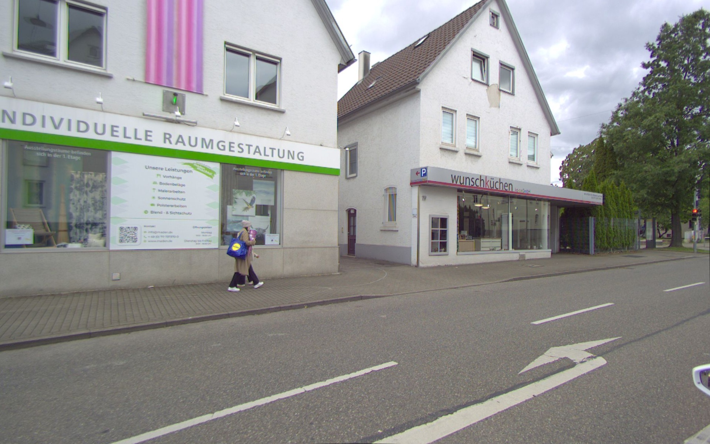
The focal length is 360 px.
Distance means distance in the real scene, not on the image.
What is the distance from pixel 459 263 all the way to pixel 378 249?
3.43 m

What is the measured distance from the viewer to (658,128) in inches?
1065

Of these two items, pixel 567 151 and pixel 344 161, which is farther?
pixel 567 151

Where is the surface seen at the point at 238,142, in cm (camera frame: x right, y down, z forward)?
(-322, -213, 984)

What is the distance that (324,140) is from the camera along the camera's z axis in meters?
11.4

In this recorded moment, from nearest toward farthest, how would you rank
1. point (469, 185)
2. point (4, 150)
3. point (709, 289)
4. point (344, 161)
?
point (4, 150)
point (709, 289)
point (469, 185)
point (344, 161)

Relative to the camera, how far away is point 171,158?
29.3 feet

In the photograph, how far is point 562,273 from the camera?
41.7 feet

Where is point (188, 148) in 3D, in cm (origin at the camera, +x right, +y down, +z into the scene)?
(-425, -184, 914)

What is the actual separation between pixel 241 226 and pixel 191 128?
2.83 metres

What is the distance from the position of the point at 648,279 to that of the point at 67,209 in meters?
15.7

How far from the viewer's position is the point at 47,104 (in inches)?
300

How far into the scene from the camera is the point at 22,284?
7379mm

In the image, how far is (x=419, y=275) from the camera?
1096cm

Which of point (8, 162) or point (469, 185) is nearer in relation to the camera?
point (8, 162)

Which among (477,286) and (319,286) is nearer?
(319,286)

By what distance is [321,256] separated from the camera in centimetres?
1124

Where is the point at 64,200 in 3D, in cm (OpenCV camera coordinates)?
(-703, -55, 873)

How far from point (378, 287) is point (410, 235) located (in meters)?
4.92

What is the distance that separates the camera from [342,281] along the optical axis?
31.4ft

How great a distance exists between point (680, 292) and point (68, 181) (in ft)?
47.8

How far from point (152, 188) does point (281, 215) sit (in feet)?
10.9

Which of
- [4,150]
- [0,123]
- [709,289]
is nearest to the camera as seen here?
[0,123]
